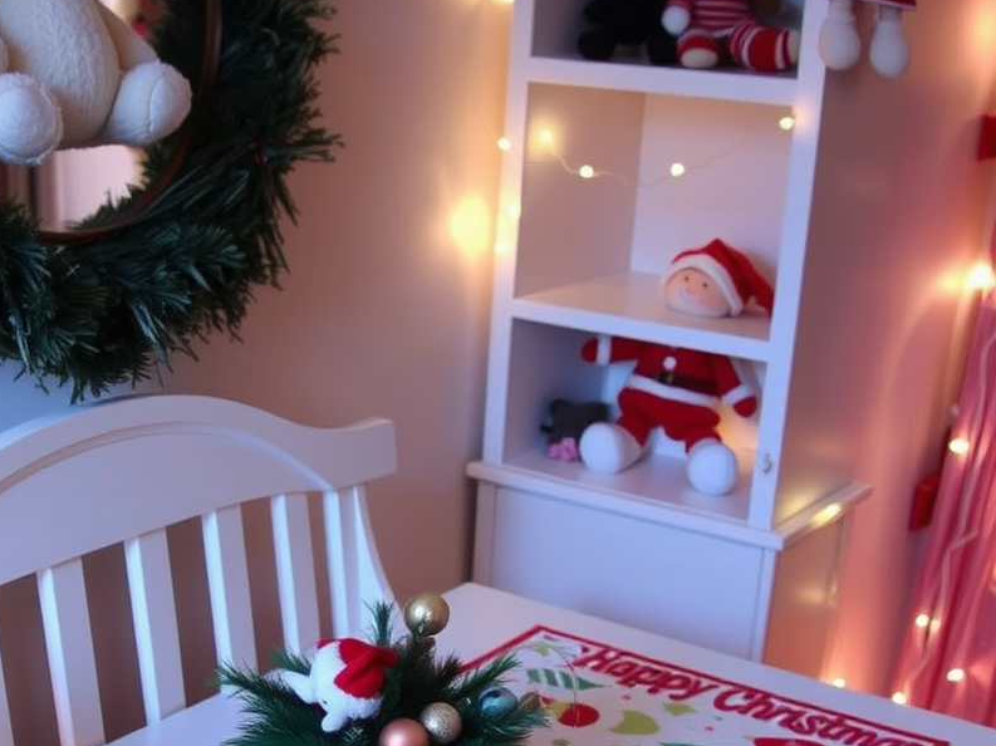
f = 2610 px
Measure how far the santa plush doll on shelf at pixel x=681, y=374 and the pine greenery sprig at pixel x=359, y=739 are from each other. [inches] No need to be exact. 40 inches.
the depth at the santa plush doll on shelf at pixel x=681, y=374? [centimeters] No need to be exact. 291 centimeters.
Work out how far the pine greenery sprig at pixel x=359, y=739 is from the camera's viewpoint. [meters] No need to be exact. 2.04 meters.
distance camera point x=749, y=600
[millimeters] 2771 millimeters.
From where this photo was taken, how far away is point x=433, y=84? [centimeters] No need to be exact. 269 centimeters.
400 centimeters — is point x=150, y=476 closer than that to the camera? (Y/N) Y.
